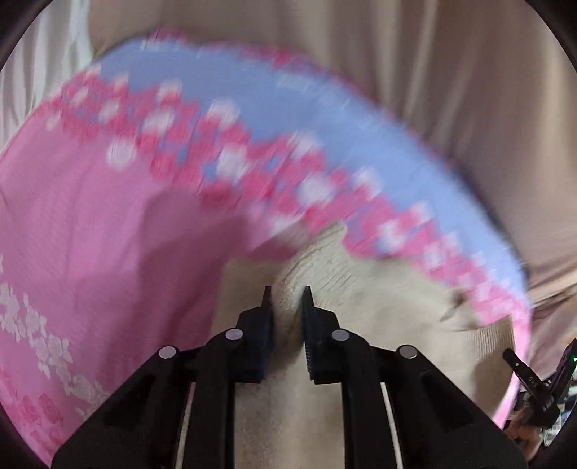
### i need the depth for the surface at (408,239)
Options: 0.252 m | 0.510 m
0.252 m

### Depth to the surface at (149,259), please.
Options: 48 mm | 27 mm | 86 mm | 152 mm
152 mm

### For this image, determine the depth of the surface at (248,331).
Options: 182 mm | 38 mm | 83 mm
83 mm

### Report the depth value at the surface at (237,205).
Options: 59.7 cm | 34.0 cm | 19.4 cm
19.4 cm

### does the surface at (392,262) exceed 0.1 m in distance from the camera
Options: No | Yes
Yes

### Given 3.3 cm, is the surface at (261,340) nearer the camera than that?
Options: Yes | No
No

